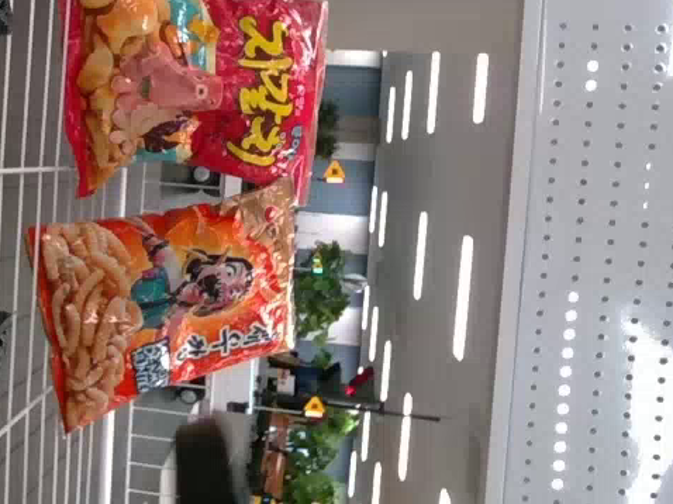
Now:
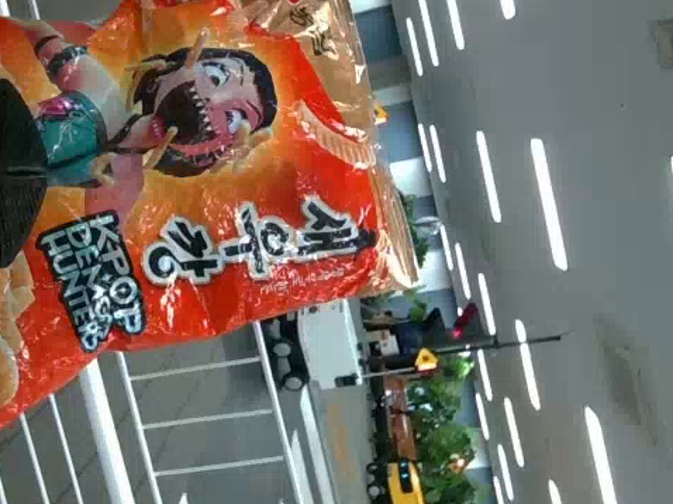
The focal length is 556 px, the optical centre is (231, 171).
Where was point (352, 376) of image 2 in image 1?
[244, 405]
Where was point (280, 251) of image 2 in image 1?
[235, 344]
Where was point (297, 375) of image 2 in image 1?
[194, 390]
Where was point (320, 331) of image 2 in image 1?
hidden
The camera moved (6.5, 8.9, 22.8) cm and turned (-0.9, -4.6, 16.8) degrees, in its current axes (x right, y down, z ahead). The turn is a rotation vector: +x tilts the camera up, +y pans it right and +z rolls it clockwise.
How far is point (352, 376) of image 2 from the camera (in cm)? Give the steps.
Same point in image 1: (244, 405)
Lens distortion: small
Without the rotation = (244, 405) rotated by (0.9, 4.6, -16.8) degrees = (354, 377)
Disparity in x = 354 − 352 = 2 px, too small to triangulate
Estimated depth ≈ 450.5 cm
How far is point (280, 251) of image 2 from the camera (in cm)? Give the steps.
Same point in image 1: (235, 344)
Lens distortion: small
Without the rotation = (235, 344) rotated by (0.9, 4.6, -16.8) degrees = (328, 321)
Disparity in y = 321 − 251 = 70 px
Pixels from centre = 321 − 171 = 150 px
Depth = (focal length × move down − pixels from centre × move ahead) ÷ disparity = (556 × 8.9 − 150 × 22.8) ÷ 70 = (4948.4 − 3420) ÷ 70 = 1528.4 ÷ 70 = 21.8 cm
